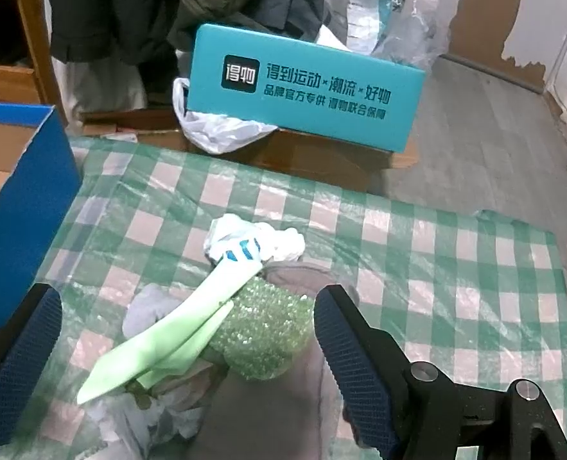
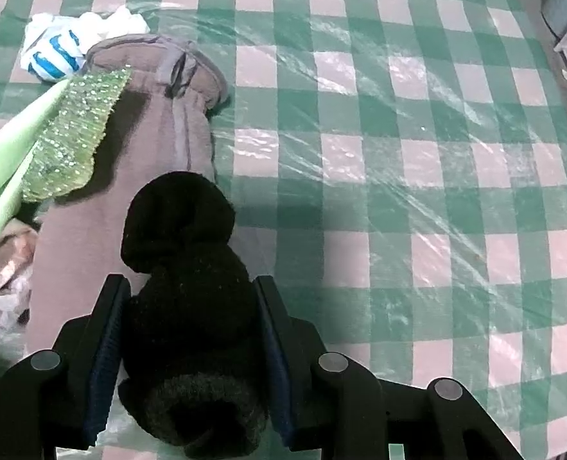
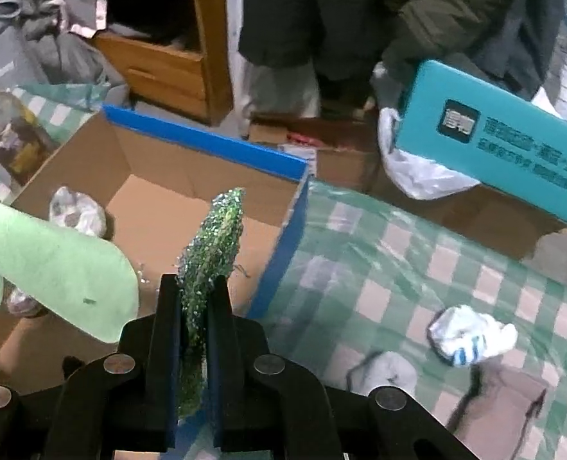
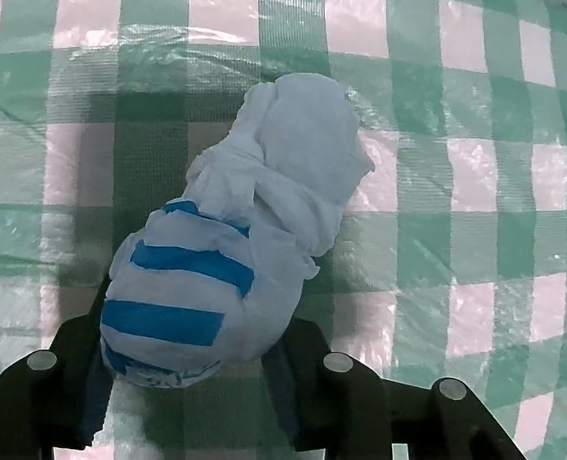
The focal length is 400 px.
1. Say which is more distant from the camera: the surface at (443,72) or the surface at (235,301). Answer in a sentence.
The farther one is the surface at (443,72).
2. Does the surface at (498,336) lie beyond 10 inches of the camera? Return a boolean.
False
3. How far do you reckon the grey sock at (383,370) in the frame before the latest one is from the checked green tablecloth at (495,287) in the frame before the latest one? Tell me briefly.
Around 6 inches.
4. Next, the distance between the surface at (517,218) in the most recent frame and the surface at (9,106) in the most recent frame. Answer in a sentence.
I get 10 inches.
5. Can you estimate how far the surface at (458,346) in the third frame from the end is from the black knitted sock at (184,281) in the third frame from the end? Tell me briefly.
Looks like 8 inches.
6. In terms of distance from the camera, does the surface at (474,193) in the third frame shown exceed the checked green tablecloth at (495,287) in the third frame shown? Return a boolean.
True
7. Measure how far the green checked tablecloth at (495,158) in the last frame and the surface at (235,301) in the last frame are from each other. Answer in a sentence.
The distance is about 6 inches.
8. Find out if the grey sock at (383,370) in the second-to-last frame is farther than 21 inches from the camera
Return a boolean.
False
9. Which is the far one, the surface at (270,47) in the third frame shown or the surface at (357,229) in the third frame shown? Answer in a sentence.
The surface at (270,47) in the third frame shown sits farther back.
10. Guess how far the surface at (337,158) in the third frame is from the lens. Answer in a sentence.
That's 29 inches.
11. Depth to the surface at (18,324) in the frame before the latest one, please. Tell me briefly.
Roughly 13 inches from the viewpoint.
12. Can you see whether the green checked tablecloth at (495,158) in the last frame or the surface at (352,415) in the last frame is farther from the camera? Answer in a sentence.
The green checked tablecloth at (495,158) in the last frame is further.
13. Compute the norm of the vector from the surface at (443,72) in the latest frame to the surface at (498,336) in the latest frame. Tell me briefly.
Straight line: 5 inches.
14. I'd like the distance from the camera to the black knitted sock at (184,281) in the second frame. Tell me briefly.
Estimated at 4 inches.
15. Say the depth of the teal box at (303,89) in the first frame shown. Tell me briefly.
21 inches, roughly.
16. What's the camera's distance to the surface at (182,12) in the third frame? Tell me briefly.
Roughly 42 inches from the viewpoint.
